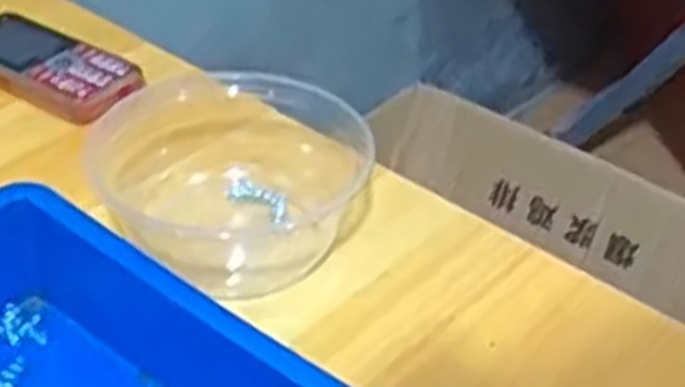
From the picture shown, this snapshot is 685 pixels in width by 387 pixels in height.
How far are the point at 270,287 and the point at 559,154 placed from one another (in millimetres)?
684

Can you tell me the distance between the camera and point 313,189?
0.531 m

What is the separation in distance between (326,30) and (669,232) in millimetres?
434

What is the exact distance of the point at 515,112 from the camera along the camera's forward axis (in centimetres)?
165.1

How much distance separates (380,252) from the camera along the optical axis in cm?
52.3

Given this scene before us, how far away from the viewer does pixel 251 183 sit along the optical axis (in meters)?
0.536

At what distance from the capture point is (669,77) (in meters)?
1.366

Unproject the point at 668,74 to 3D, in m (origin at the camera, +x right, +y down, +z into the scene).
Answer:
(0.445, -0.162, 1.367)

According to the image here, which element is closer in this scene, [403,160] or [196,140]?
[196,140]

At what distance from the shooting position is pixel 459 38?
1360mm

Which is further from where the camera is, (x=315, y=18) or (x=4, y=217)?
(x=315, y=18)

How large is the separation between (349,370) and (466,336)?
0.058 m

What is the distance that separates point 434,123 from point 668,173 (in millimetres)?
535

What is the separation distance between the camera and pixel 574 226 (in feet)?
3.693

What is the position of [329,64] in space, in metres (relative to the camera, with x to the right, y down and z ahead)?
(-0.015, -0.149, 1.153)

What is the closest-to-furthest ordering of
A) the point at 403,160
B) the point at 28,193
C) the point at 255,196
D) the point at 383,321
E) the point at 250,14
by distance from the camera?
the point at 28,193 → the point at 383,321 → the point at 255,196 → the point at 250,14 → the point at 403,160

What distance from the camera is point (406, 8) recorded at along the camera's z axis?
4.128 feet

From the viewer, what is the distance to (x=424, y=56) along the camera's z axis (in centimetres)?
131.5

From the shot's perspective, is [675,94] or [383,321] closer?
[383,321]

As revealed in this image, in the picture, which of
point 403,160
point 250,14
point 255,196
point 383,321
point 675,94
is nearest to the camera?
point 383,321

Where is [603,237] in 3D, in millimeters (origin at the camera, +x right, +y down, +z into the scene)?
(288, 48, 1106)

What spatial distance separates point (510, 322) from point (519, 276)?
0.033 metres

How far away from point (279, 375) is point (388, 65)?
37.09 inches
